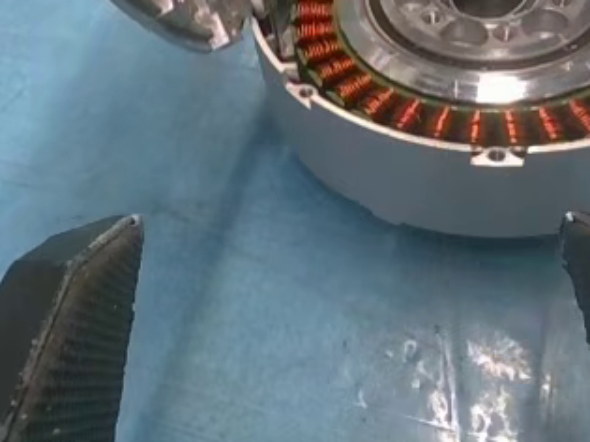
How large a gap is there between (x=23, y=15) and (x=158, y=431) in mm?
132

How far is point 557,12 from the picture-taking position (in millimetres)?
141

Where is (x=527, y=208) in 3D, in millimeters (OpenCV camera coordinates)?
(40, -2, 129)

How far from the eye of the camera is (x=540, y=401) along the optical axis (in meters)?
0.13

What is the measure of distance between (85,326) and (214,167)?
0.295 feet

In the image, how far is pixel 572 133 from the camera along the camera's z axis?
130mm

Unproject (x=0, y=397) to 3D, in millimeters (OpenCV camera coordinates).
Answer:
(-25, 15, 63)

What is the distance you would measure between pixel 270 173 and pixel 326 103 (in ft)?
0.12

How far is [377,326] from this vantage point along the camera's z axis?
5.48 inches

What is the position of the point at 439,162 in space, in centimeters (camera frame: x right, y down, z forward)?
(2.4, -1.0, 12.4)

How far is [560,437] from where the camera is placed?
0.12 meters

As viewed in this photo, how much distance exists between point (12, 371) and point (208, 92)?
12.2 centimetres

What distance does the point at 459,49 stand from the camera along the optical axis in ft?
0.46

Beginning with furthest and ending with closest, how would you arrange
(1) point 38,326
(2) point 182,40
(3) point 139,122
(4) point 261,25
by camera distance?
(3) point 139,122
(4) point 261,25
(2) point 182,40
(1) point 38,326

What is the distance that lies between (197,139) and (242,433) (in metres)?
0.07

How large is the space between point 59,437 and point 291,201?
0.305ft

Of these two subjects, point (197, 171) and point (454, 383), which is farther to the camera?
point (197, 171)

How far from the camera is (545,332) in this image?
0.438ft

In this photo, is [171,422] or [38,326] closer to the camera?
[38,326]

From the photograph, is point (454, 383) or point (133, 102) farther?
point (133, 102)

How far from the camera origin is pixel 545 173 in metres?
0.12

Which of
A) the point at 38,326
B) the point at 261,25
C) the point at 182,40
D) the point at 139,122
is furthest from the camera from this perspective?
the point at 139,122

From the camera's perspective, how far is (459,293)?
140mm
